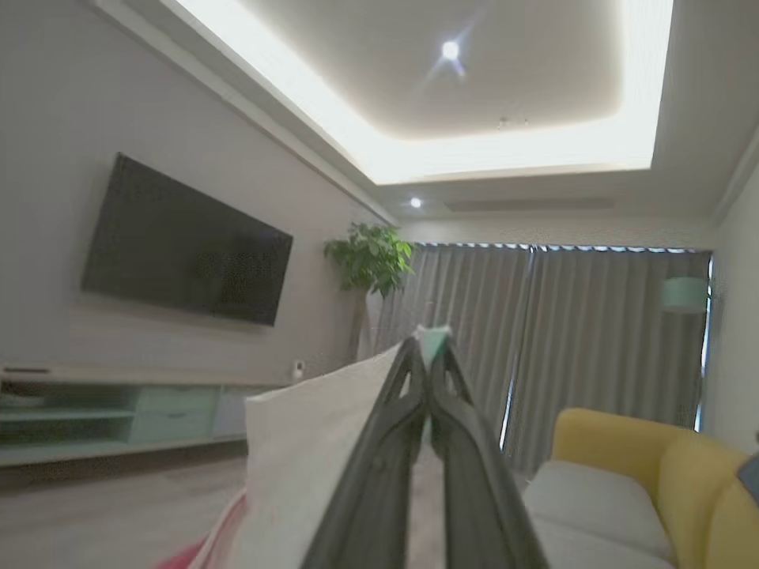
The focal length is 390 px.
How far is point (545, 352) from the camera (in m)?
3.54
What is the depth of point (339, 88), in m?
2.66
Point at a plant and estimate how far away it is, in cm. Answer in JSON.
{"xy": [372, 254], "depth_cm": 339.6}
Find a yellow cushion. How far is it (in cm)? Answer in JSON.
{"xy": [699, 465], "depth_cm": 138.4}
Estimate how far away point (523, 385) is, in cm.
356.5
